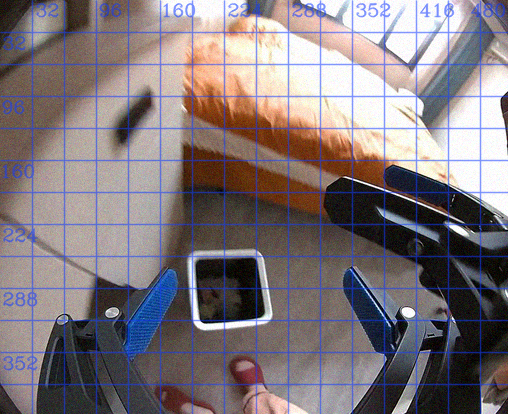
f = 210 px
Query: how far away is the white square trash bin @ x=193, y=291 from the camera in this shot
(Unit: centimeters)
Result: 46.8
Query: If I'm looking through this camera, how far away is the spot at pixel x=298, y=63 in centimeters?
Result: 88.7
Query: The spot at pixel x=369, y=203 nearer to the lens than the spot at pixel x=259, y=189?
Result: Yes
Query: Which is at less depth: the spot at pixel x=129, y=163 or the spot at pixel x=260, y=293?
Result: spot at pixel x=129, y=163
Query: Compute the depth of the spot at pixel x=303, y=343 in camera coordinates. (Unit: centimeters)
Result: 71.9
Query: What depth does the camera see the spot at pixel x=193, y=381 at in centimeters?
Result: 54.2
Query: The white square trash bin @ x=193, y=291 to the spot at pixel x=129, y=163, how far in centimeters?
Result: 37.1
